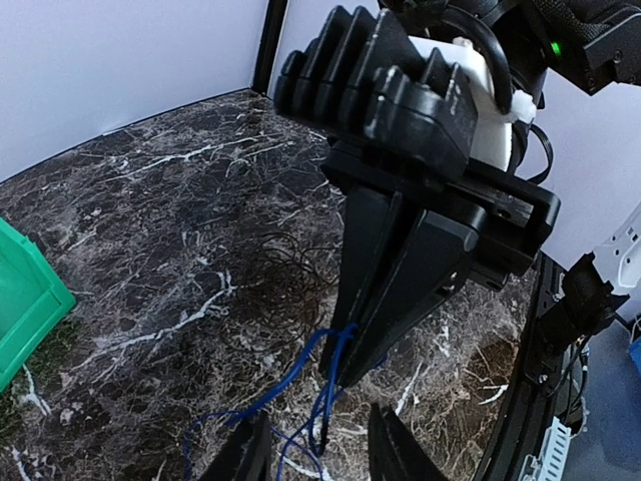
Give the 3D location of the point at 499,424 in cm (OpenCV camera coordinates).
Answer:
(21.2, 20.7, 31.3)

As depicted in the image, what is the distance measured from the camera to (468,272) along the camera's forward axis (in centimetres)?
14.2

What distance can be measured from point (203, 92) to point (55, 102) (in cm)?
33.0

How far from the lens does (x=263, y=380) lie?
0.989 ft

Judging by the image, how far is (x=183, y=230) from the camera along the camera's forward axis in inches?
15.71

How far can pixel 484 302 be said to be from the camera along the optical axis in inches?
17.28

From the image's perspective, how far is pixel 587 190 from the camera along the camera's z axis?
0.469m

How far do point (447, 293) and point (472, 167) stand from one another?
5.8cm

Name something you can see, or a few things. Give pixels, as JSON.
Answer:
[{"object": "blue cable", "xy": [289, 380]}]

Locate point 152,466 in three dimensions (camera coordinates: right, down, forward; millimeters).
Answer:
(-131, 184, 220)

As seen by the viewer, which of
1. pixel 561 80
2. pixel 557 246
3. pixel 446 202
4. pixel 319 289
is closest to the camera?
pixel 446 202

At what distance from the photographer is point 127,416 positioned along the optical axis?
0.242m

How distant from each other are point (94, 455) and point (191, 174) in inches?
15.04

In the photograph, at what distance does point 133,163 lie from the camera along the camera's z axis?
1.508 ft

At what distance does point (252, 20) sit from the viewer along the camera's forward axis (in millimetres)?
637

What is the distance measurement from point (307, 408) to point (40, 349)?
0.269m

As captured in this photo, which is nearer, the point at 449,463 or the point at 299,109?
the point at 299,109

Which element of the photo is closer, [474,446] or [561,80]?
[474,446]
